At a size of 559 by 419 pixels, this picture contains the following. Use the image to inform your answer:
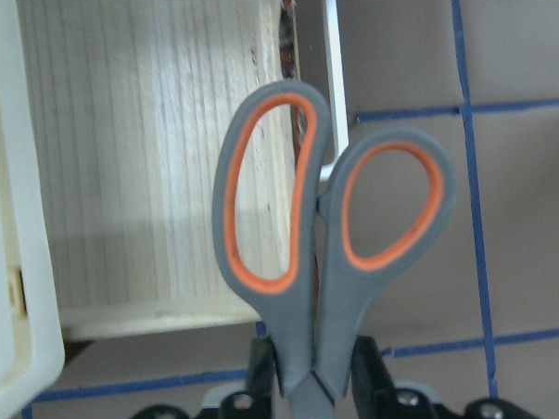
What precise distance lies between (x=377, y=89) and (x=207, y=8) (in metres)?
0.204

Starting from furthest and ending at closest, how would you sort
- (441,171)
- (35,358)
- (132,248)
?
(132,248), (35,358), (441,171)

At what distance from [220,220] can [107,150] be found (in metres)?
0.194

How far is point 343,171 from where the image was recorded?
14.1 centimetres

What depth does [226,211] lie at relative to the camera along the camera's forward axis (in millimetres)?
150

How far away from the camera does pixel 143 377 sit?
43.2 centimetres

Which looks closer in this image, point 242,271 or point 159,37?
point 242,271

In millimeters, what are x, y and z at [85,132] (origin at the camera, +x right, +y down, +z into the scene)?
(-137, -55, 306)

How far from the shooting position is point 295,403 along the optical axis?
146 millimetres

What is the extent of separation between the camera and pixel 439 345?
1.491 ft

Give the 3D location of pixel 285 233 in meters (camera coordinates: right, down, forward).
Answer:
(0.004, 0.016, 0.291)

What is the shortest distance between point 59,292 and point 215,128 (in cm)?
16.0

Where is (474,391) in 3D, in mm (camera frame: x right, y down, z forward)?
(207, 194, 458)

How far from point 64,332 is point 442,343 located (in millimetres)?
366

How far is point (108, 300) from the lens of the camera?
307 millimetres

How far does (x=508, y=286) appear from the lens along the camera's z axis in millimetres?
459

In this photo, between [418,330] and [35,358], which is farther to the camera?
[418,330]

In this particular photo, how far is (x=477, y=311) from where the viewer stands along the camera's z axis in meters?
0.457

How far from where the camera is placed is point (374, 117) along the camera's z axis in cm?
44.7

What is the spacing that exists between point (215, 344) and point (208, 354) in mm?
13

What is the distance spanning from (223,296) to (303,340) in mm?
180

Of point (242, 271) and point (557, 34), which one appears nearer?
point (242, 271)

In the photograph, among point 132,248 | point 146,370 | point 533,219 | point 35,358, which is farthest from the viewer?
point 533,219
